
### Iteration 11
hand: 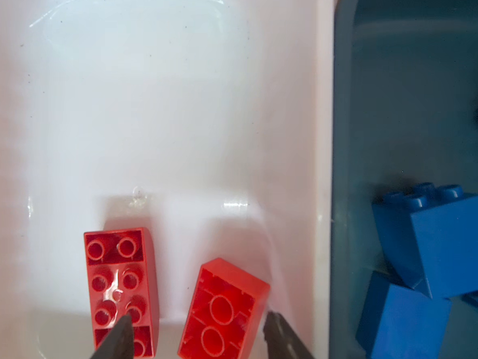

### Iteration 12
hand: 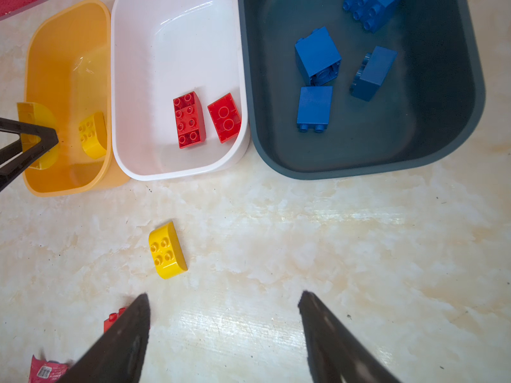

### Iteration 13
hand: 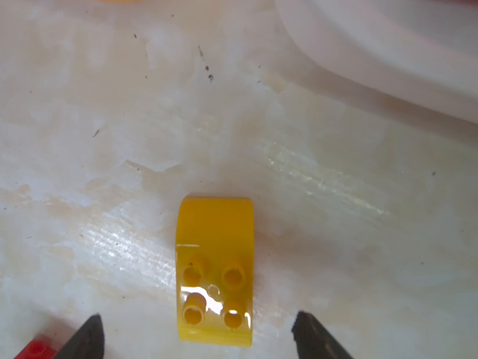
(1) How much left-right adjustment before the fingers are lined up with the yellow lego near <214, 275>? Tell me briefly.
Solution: Looks like 0.7 cm right.
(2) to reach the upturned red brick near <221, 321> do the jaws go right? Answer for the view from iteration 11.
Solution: Yes.
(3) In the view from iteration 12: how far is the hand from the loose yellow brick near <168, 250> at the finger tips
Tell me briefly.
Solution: roughly 19.0 cm
